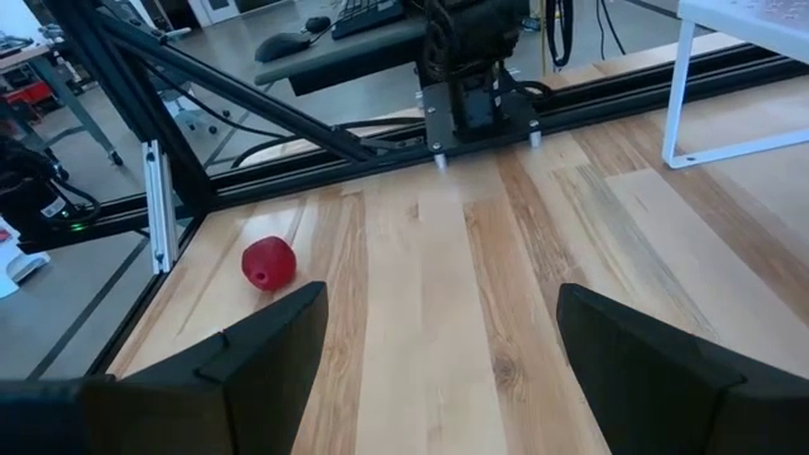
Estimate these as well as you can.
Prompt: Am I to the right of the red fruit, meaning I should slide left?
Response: Yes

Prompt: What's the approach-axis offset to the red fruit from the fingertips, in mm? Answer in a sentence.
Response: The along-axis distance from the fingertips to the red fruit works out to 221 millimetres.

